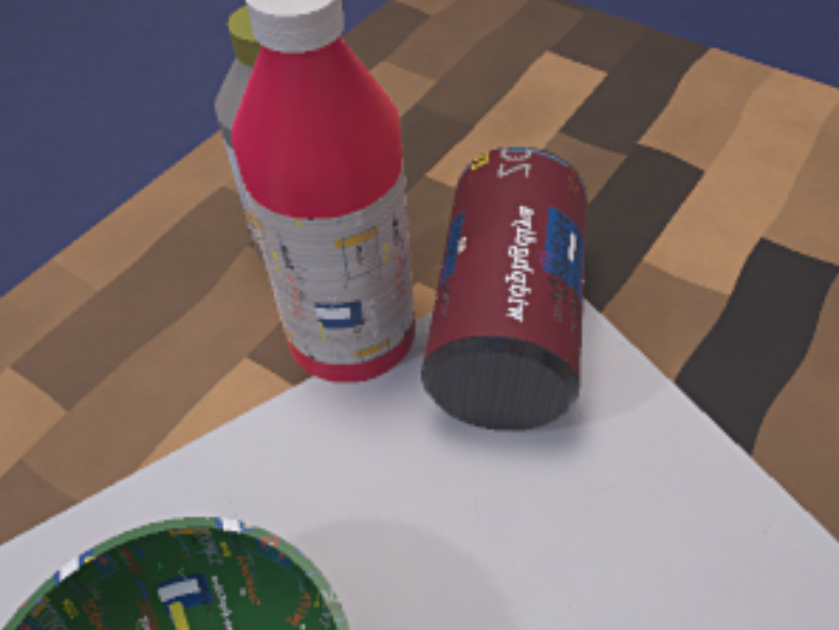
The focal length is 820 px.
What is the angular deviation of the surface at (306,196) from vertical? 1°
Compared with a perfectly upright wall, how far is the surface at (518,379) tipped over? 0°
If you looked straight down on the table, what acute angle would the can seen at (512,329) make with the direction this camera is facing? 12°
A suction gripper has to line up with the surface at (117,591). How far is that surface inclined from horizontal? 74°
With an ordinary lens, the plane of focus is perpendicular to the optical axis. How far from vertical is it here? 51°
